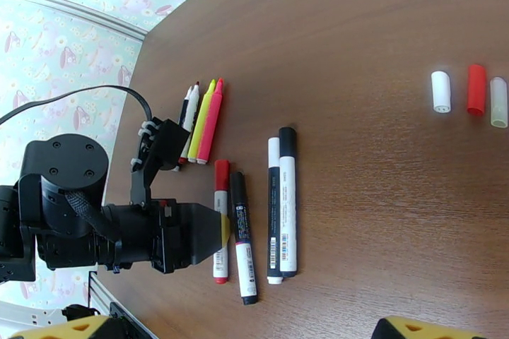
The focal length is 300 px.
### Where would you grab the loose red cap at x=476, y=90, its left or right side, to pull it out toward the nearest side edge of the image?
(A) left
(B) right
B

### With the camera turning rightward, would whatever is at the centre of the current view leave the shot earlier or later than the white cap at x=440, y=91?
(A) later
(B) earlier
B

